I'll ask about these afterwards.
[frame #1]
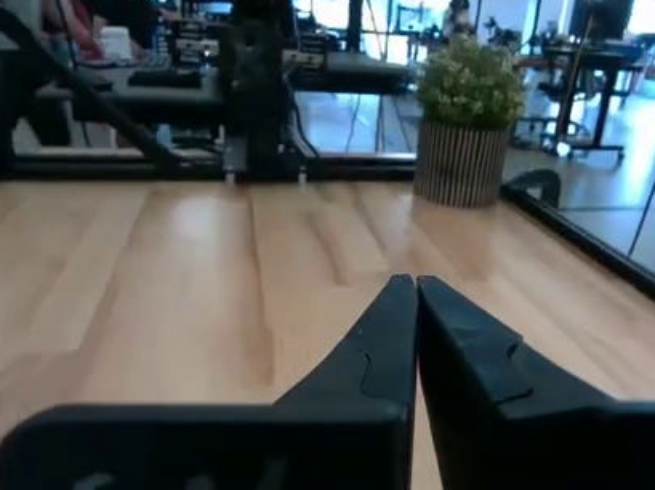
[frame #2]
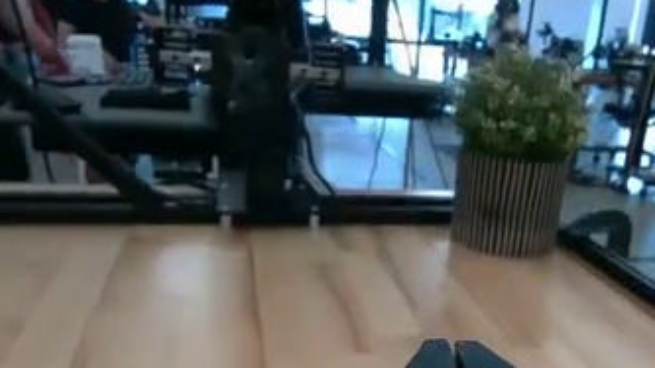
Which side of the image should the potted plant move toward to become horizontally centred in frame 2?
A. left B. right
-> A
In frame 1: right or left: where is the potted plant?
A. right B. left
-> A
